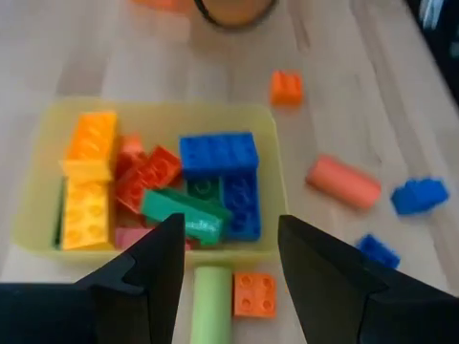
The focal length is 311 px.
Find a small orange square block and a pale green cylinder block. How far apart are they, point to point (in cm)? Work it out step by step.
Small orange square block: at (256, 294), depth ≈ 22.9 cm
Pale green cylinder block: at (211, 301), depth ≈ 22.2 cm
Gap across the image ≈ 3.4 cm
Depth gap = 22.9 - 22.2 = 0.7 cm
Total distance = sqrt(gap across the image^2 + depth gap^2) = sqrt(3.4^2 + 0.7^2) = 3.5 cm
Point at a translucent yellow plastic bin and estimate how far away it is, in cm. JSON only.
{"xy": [31, 207], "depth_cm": 21.9}
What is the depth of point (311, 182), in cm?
30.4
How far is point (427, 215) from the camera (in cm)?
29.8
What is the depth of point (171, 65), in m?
0.367
